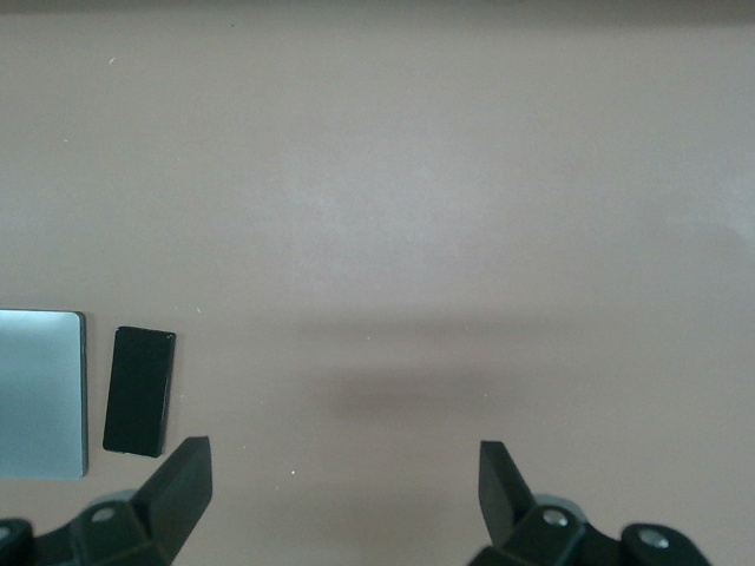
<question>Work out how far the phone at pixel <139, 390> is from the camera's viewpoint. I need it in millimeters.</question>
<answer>The phone at pixel <139, 390> sits about 558 millimeters away.</answer>
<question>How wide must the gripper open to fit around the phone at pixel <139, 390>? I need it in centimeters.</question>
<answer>About 7.4 centimeters, judging by the image.</answer>
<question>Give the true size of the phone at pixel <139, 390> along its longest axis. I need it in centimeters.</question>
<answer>Approximately 15.8 centimeters.</answer>
